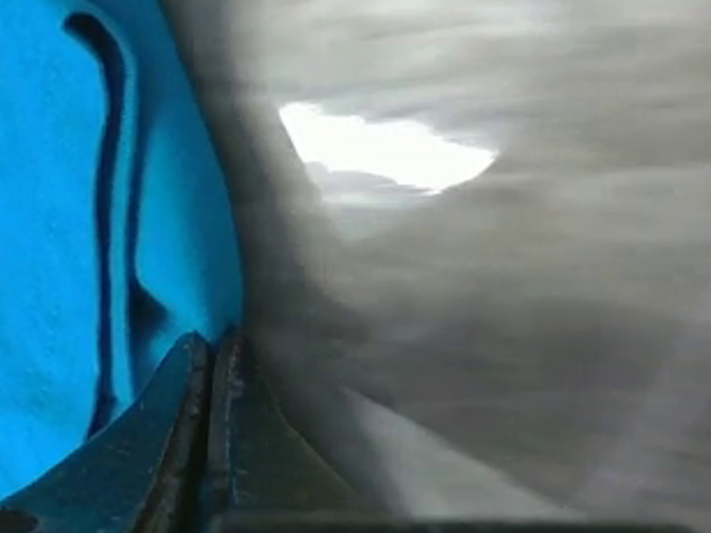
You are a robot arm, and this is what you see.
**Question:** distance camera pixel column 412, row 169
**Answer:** approximately 0.126 m

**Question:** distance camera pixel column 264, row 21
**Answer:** approximately 0.130 m

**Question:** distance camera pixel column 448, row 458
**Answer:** approximately 0.144 m

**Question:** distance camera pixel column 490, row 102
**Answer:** approximately 0.116 m

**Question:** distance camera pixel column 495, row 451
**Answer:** approximately 0.138 m

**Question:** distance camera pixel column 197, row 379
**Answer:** approximately 0.119 m

